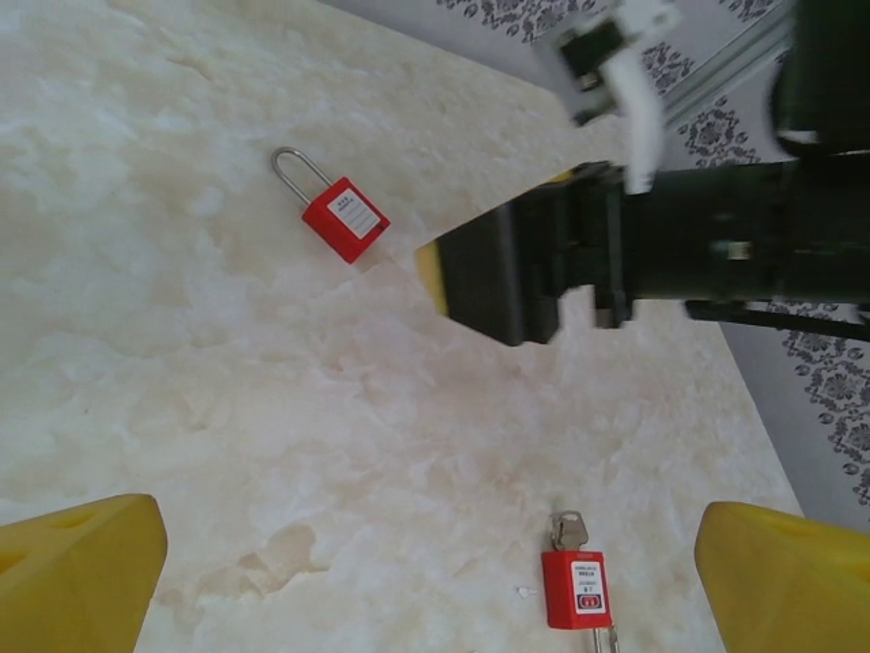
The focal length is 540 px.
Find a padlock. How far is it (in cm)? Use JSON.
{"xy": [343, 216], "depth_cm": 34.7}
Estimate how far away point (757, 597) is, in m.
0.079
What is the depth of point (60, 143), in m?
0.280
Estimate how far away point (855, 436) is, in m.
0.600
